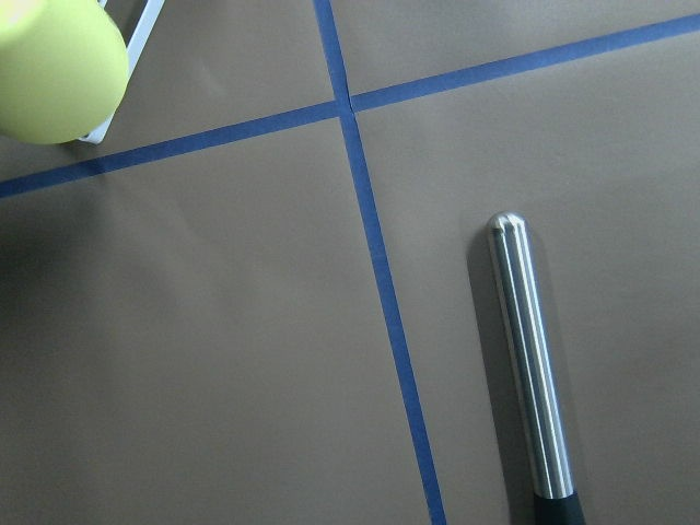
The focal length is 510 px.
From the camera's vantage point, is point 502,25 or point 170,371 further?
point 170,371

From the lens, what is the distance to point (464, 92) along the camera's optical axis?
1.005 ft

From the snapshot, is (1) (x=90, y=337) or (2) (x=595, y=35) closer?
(2) (x=595, y=35)

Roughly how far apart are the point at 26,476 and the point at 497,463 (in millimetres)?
310

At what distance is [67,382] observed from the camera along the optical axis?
329mm

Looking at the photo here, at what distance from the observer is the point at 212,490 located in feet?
1.095

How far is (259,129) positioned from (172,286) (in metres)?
0.112

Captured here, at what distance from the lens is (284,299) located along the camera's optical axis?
321 mm

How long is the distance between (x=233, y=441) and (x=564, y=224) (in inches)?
9.86

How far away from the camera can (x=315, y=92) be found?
309mm

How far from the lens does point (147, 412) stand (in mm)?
330

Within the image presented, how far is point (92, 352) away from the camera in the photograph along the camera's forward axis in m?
0.327

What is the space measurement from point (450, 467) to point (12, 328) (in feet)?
0.971

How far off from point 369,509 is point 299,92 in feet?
0.882

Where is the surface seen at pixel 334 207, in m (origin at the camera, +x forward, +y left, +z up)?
(0.315, 0.010, 0.036)

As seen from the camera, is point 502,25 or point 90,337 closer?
point 502,25

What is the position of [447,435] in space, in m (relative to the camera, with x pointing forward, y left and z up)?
(0.326, -0.062, -0.109)

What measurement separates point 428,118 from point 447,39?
0.155 ft

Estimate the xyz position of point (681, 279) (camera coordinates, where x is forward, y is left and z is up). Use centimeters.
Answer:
(31.3, -20.5, -0.9)

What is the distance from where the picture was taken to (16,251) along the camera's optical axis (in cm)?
32.2

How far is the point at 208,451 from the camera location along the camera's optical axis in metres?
0.331
